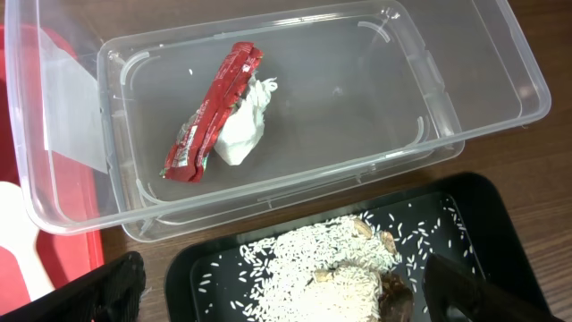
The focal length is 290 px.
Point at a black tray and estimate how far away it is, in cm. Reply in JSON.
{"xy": [461, 198], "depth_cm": 26.2}
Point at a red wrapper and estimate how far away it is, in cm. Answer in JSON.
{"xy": [185, 161], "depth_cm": 20.9}
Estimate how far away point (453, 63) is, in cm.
26.0
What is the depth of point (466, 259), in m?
0.26
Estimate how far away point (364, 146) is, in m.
0.27
